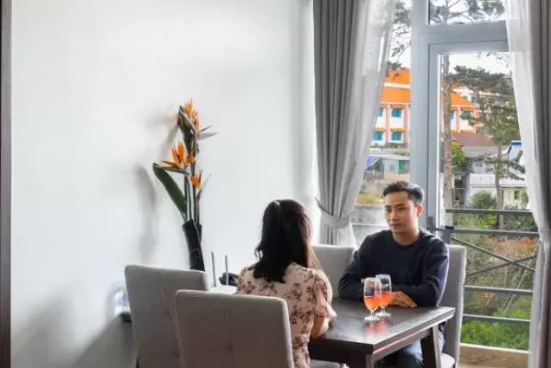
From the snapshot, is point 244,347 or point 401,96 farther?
point 401,96

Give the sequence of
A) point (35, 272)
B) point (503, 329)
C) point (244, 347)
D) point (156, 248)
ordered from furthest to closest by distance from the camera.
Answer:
point (503, 329) → point (156, 248) → point (35, 272) → point (244, 347)

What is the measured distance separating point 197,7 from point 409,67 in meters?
1.46

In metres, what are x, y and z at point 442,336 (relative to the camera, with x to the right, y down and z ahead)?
(0.72, 0.66, 3.92)

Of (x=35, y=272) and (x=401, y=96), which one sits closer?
(x=35, y=272)

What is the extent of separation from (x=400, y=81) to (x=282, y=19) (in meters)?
0.78

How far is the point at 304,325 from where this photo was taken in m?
3.01

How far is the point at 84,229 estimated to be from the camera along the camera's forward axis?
357cm

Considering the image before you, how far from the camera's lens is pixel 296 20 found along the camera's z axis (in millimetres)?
5036

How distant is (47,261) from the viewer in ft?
11.2

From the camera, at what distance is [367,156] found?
16.5 feet

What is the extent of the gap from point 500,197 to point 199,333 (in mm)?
2522

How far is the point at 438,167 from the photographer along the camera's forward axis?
16.6ft

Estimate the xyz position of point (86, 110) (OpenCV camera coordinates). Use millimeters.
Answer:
(-729, -285, 3558)

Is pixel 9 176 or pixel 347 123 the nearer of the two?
pixel 9 176

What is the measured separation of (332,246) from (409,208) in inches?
29.3

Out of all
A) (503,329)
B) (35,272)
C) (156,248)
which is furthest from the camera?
(503,329)

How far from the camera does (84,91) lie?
354 centimetres

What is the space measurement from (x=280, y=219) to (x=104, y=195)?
3.03ft

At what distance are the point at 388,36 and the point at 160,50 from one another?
1.47 metres

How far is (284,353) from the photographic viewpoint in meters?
2.75

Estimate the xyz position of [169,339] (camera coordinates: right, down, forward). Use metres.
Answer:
(-0.39, 0.58, 3.44)

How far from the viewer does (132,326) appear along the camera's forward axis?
3634 millimetres
